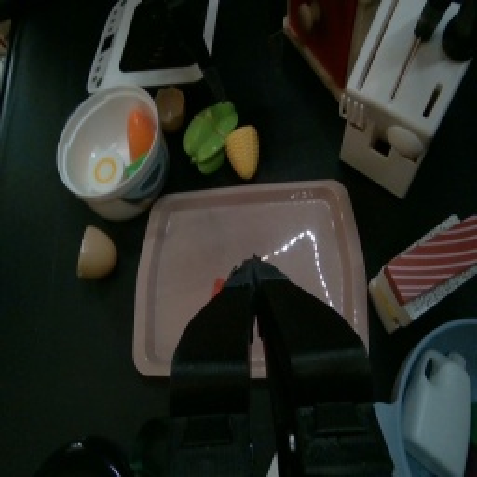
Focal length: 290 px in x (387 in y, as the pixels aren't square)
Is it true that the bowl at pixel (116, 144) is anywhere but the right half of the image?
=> yes
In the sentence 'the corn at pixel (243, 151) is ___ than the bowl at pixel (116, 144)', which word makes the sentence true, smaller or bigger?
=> smaller
